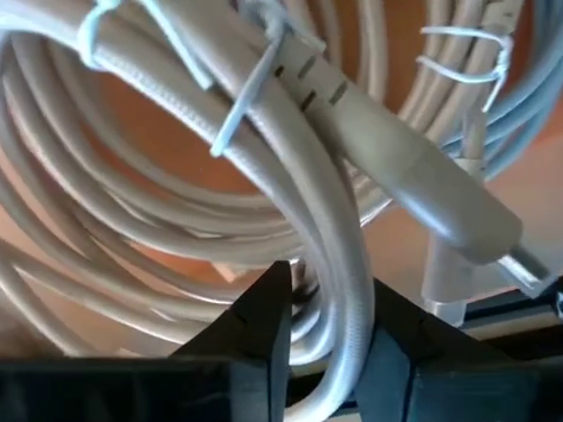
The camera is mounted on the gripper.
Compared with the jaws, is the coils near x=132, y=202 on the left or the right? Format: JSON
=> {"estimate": "left"}
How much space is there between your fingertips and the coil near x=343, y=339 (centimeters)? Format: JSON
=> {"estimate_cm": 3.1}
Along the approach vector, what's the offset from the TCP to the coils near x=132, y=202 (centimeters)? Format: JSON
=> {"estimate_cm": 3.1}
